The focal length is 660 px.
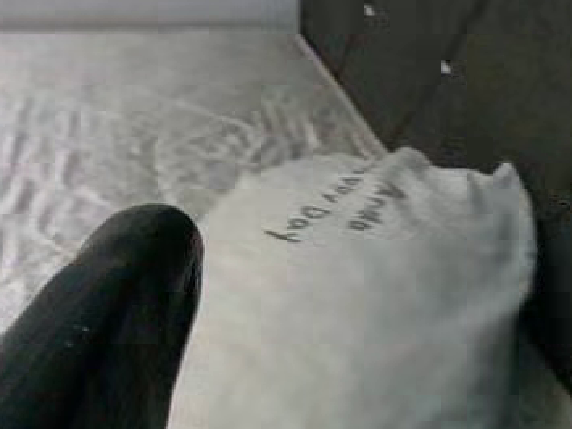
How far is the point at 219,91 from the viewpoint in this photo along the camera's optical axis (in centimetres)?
109.6

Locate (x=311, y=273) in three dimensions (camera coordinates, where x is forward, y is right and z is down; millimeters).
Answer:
(445, 18, 40)

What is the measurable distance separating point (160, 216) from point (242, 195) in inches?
20.17

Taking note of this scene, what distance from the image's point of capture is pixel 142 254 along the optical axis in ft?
0.281

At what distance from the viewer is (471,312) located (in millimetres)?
457

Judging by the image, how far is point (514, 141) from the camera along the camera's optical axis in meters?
0.609

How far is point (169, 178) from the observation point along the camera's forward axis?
868 millimetres

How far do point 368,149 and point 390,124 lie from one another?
53 millimetres

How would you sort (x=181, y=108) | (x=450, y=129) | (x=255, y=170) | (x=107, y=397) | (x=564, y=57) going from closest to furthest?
(x=107, y=397)
(x=564, y=57)
(x=450, y=129)
(x=255, y=170)
(x=181, y=108)

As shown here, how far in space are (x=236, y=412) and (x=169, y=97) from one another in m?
0.791

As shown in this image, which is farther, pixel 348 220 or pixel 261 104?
pixel 261 104

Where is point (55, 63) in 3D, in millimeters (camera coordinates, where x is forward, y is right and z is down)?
(1164, -389, -257)

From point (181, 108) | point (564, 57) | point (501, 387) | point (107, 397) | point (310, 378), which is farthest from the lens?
point (181, 108)

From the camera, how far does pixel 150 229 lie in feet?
0.303

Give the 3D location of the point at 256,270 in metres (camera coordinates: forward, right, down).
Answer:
(0.452, -0.019, 0.038)

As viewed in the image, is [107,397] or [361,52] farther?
[361,52]

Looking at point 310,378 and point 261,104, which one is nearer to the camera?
point 310,378

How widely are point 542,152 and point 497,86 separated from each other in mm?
98

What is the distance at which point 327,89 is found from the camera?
111.6 cm

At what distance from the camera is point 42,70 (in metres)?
1.142

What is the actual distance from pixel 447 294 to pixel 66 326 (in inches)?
16.27

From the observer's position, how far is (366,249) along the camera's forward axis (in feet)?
1.546
